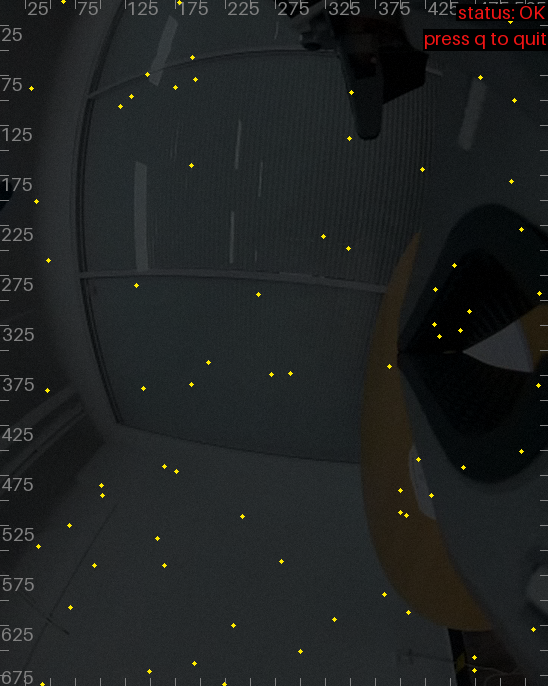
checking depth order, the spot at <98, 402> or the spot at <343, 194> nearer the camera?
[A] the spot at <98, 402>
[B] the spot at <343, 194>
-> [B]
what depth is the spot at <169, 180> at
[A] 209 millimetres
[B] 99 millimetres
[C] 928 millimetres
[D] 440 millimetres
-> [C]
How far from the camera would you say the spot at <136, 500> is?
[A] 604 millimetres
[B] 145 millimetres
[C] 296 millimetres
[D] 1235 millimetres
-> [D]
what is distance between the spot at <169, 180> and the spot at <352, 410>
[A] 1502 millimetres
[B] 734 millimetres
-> [A]
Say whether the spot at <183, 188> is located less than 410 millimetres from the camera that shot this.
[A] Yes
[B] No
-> [B]
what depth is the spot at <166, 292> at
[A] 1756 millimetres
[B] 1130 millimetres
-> [B]
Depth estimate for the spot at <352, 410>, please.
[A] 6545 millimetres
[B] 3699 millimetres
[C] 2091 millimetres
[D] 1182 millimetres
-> [D]
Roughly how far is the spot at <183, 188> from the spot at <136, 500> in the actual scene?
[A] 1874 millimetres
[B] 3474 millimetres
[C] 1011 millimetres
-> [A]
